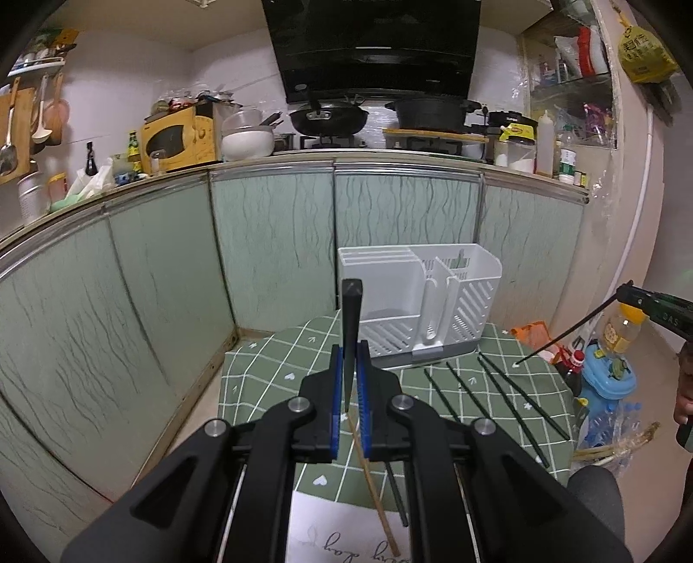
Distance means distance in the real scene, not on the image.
<question>Measure the straight-line distance from the spot at <461, 202> to the spot at <503, 394>.</question>
<answer>approximately 58.2 centimetres</answer>
<question>In three-dimensional space, how far apart are the spot at <257, 255> and the spot at <182, 88>?</question>
<answer>approximately 130.2 centimetres</answer>
<question>Between the spot at <182, 88> and the spot at <461, 202>, which is at greater depth?</question>
<answer>the spot at <182, 88></answer>
<question>Depth of the spot at <473, 480> from the viewer?</question>
<answer>approximately 5.1 centimetres</answer>
<question>Which sits further from the lens, the spot at <257, 255> or the spot at <503, 394>?</question>
<answer>the spot at <257, 255></answer>
<question>How far away does the spot at <244, 149> sit from the point where this was shot?</question>
<answer>approximately 73.9 centimetres</answer>
<question>the depth at the spot at <243, 205>?</question>
<answer>approximately 83.2 centimetres</answer>
